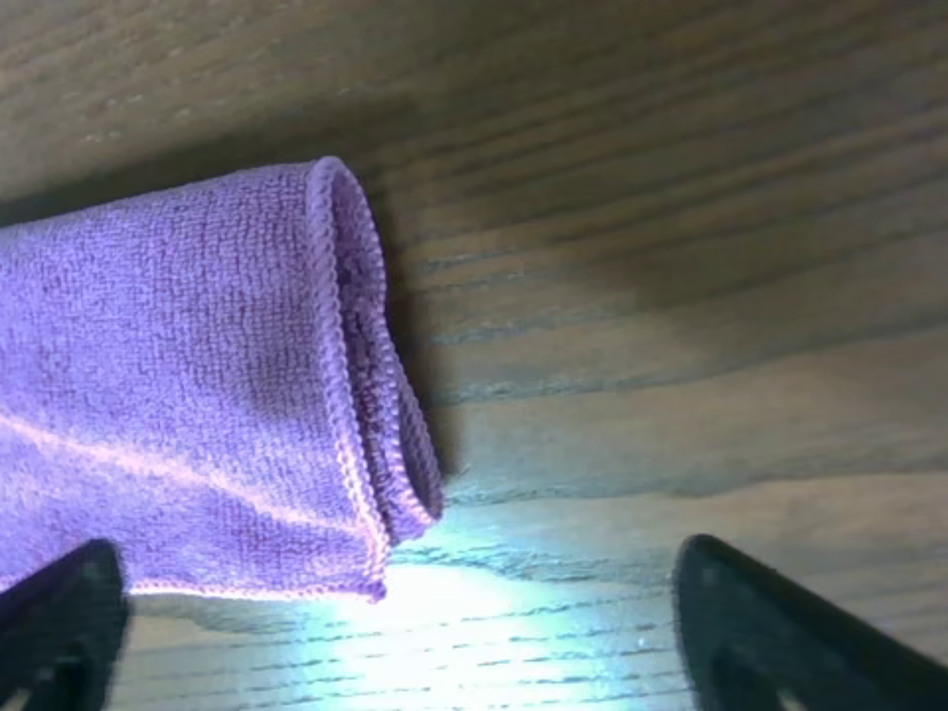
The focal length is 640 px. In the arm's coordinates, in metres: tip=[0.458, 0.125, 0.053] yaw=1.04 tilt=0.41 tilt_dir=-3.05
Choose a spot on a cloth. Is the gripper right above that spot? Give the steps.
Cloth: pixel (105, 372)
Going straight down, the gripper lands at: (454, 474)
Offset right in the picture ≈ -0.073 m
Offset up in the picture ≈ 0.026 m
Picture right, in the arm's axes = (cos(yaw), sin(yaw)) = (cos(1.04), sin(1.04)) = (0.506, 0.862)
Picture up, in the arm's axes = (-sin(yaw), cos(yaw)) = (-0.862, 0.506)
Move = offset right × picture right + offset up × picture up = -0.073 × (0.506, 0.862) + 0.026 × (-0.862, 0.506) = (-0.059, -0.050) m
New position = tip + move = (0.458, 0.125) + (-0.059, -0.050) = (0.399, 0.075) m
Length of the move = √((-0.059)² + (-0.050)²) = 0.077 m
Lined up (within 0.02 m)? 0.077 ≥ 0.02, so no
